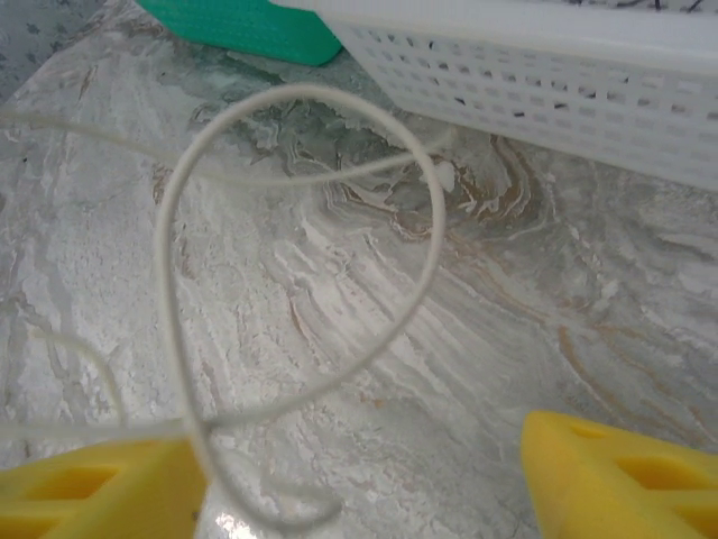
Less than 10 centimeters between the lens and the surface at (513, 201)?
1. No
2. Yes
1.
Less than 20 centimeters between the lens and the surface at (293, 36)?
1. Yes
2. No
2.
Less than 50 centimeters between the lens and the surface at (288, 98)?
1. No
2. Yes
2.
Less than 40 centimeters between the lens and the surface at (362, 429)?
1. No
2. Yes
2.
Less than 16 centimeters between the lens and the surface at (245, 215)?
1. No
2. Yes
1.
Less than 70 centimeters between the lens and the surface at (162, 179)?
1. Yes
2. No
1.
